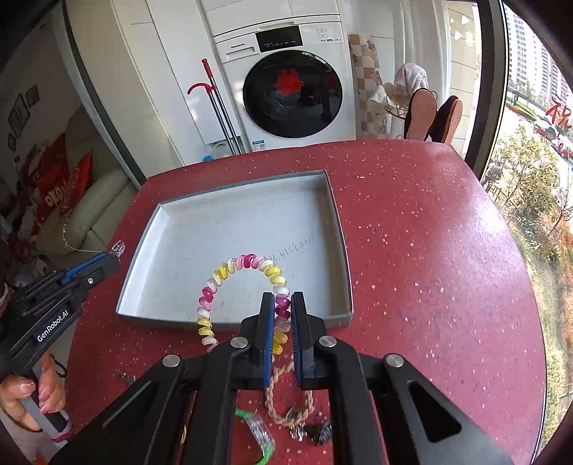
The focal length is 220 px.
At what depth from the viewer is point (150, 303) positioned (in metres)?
0.267

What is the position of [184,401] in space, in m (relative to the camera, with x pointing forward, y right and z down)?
(0.054, -0.031, 0.052)

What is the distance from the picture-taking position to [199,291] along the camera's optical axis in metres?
0.261

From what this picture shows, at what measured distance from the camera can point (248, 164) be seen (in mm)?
422

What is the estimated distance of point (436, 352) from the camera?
161mm

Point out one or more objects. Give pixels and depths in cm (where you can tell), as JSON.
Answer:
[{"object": "green bangle", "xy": [261, 440]}, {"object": "grey tray", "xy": [340, 250], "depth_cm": 23.3}, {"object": "braided rope bracelet", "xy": [283, 411]}]

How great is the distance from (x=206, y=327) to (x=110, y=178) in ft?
3.944

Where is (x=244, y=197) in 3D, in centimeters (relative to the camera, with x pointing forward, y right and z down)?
(33.7, -5.7, -7.4)

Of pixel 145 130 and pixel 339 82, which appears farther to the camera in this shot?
pixel 339 82

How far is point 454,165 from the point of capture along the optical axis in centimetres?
30.5

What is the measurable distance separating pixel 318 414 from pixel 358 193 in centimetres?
29.2

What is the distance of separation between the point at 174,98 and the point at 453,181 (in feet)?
3.849

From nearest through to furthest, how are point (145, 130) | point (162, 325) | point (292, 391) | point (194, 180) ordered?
1. point (292, 391)
2. point (162, 325)
3. point (194, 180)
4. point (145, 130)

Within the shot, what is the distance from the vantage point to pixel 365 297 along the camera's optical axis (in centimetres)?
21.8

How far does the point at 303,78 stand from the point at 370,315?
1060mm

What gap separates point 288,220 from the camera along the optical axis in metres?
0.299

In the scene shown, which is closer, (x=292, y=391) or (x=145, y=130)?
(x=292, y=391)

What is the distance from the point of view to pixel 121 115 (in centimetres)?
67.2
